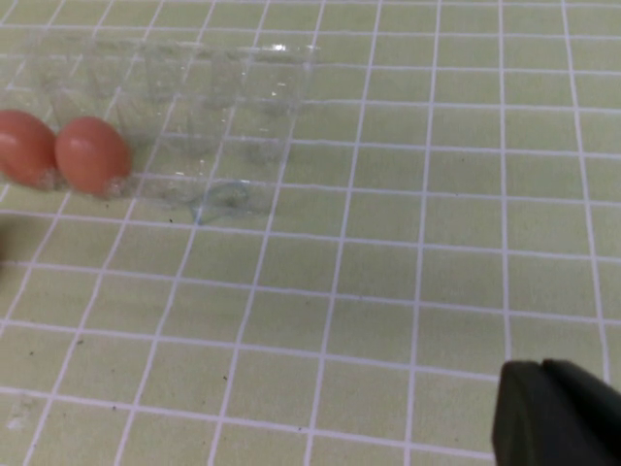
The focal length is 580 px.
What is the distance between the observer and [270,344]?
328 mm

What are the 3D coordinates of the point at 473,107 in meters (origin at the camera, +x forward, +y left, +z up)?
(0.409, -0.119, 0.092)

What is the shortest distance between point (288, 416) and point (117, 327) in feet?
0.38

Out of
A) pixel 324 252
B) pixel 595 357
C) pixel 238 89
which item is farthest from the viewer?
pixel 238 89

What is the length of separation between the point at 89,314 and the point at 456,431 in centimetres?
21.7

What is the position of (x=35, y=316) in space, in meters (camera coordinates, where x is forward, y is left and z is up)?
(0.353, 0.160, -0.046)

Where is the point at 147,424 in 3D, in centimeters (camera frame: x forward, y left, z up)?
(31.1, 8.2, -9.8)

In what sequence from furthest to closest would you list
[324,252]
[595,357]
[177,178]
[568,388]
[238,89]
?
[238,89]
[177,178]
[324,252]
[595,357]
[568,388]

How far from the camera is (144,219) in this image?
1.256 ft

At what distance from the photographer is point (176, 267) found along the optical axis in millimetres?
362

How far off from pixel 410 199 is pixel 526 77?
0.14 meters

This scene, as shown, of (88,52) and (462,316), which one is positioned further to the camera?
(88,52)

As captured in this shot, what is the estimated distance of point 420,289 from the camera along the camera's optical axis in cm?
33.7

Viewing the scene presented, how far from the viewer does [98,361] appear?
33.3 centimetres

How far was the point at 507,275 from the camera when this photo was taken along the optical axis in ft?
1.10

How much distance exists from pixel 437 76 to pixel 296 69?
105 mm

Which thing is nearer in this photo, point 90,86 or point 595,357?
point 595,357

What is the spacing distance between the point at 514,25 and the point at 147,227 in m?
0.31

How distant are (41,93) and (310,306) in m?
0.28

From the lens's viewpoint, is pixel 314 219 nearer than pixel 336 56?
Yes

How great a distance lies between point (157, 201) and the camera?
39.0 centimetres

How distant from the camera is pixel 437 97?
0.42m

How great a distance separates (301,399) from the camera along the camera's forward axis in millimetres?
310
